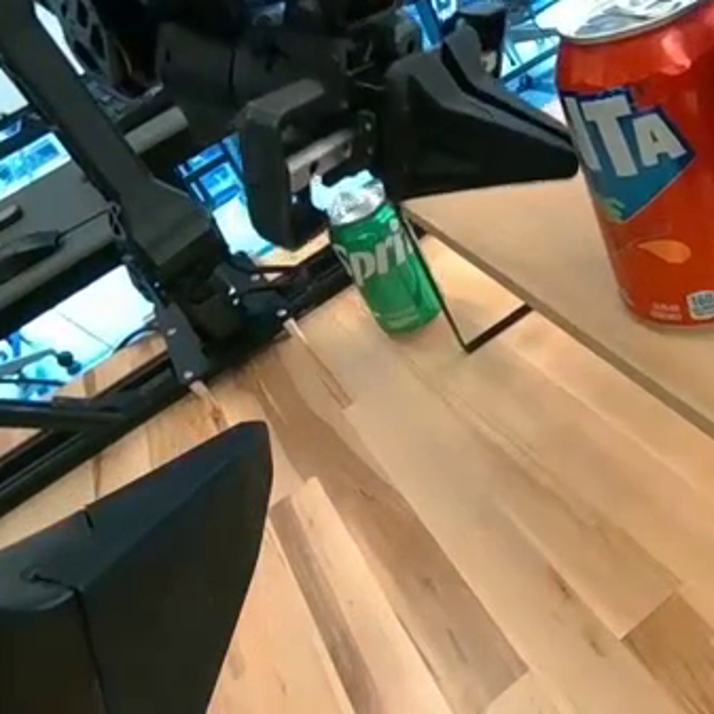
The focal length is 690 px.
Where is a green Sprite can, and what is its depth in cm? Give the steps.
Pixel: (373, 248)
Endpoints: (352, 276), (410, 241)
Size in the image = √((410 - 352)² + (276 - 241)²) = 68 px
Actual size ≈ 5.7 cm
Depth = focal length · actual size / size in the image = 690 · 5.7 / 68 = 57.8 cm
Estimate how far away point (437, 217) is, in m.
0.430
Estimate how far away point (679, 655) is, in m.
0.325
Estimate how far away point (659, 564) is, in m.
0.364
